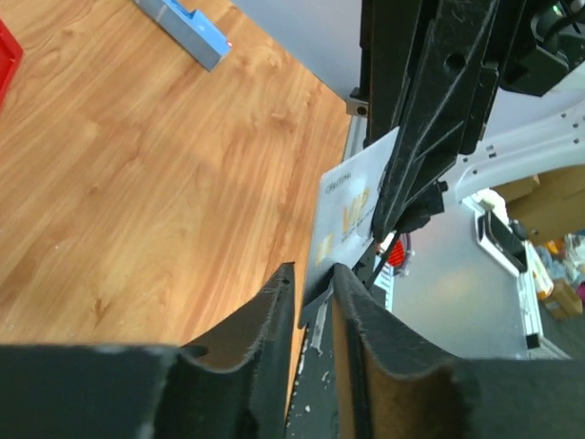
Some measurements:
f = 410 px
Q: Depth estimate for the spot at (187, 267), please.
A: ~0.413 m
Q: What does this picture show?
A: A black gripper holds a pale card beside a wood-grain tabletop, with black mechanical parts and a cluttered area to the right.
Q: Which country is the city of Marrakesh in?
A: Marrakesh is in Morocco.
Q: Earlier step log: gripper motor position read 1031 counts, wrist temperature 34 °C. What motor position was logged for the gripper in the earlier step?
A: The gripper motor position was logged as 1031 counts.
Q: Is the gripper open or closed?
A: Closed on an object.
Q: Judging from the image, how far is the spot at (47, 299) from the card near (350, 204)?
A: ~0.283 m
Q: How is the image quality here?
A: Well lit but slightly soft.
